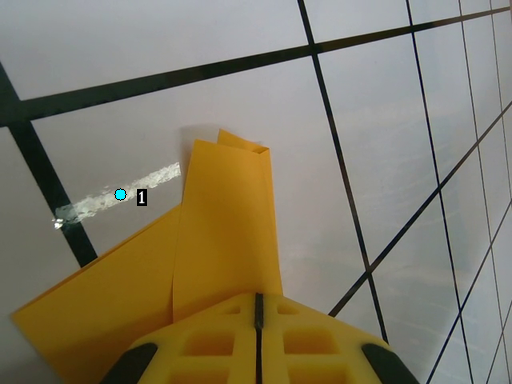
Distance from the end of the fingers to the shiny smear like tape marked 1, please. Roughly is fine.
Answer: 2 inches
